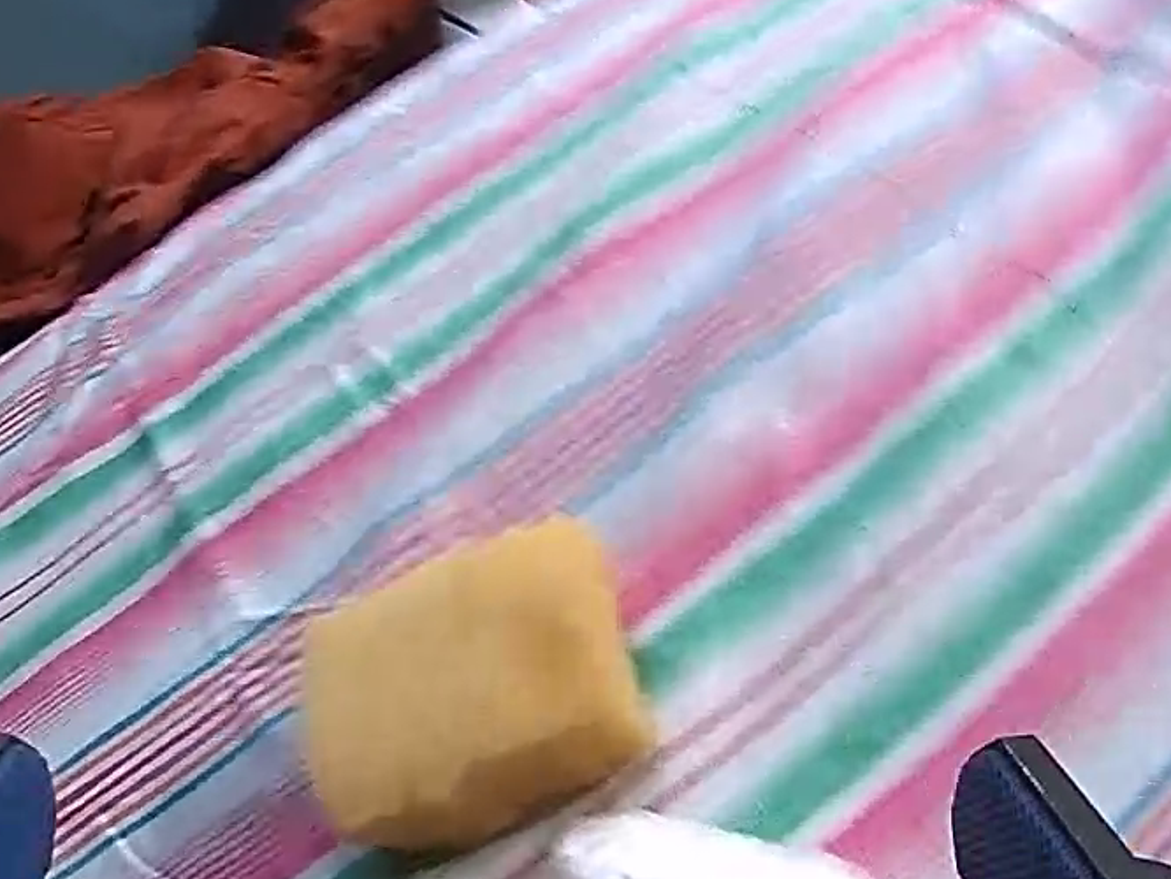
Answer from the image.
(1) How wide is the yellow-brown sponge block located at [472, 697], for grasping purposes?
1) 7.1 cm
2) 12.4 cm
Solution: 1
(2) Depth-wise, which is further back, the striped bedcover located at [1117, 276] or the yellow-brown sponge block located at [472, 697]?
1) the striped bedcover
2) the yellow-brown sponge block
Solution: 1
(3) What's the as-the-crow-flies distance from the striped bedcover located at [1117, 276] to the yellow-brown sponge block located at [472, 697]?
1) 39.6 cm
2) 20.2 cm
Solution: 2
